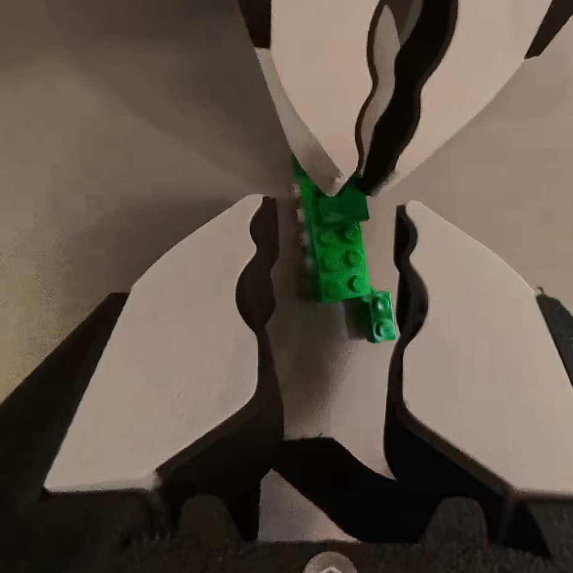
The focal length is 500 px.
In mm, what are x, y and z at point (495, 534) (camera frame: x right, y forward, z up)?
(28, 66, -32)

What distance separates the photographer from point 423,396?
7.4cm

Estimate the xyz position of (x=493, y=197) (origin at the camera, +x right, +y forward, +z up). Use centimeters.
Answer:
(8.0, 17.9, 3.5)

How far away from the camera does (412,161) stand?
130 mm

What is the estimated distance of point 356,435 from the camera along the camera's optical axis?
6.61 inches

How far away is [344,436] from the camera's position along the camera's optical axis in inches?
6.57

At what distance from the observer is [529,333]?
82mm

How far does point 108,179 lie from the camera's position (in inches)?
5.93

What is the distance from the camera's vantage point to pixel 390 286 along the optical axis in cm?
17.0

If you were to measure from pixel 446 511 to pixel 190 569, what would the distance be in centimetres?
2.9

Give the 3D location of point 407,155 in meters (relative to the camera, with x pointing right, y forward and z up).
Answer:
(0.034, 0.128, 0.036)

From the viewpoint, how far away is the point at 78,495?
6.7cm

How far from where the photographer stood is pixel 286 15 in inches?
3.71

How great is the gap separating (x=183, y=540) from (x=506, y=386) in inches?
1.92
